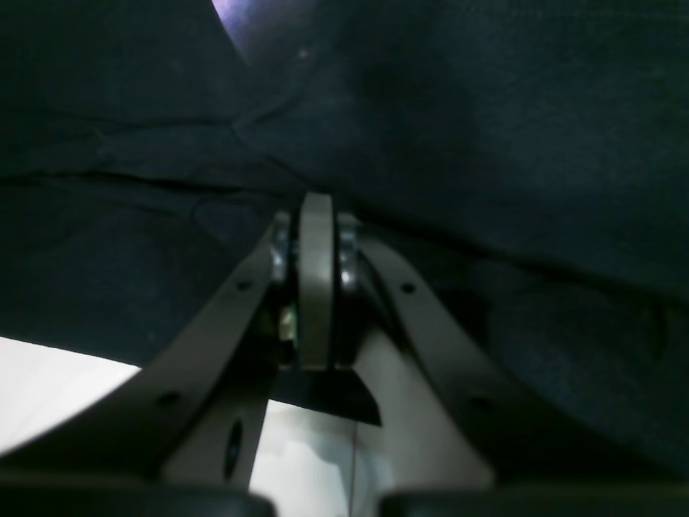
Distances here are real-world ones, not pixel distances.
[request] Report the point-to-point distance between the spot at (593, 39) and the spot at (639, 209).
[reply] approximately 70 mm
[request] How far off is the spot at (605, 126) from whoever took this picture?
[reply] approximately 158 mm
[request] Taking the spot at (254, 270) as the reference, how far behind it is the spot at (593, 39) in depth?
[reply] approximately 72 mm
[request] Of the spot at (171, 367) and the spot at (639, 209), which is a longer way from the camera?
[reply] the spot at (639, 209)
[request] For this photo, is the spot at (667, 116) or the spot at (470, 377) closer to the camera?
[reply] the spot at (470, 377)
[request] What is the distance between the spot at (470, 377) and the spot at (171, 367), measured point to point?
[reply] approximately 48 mm
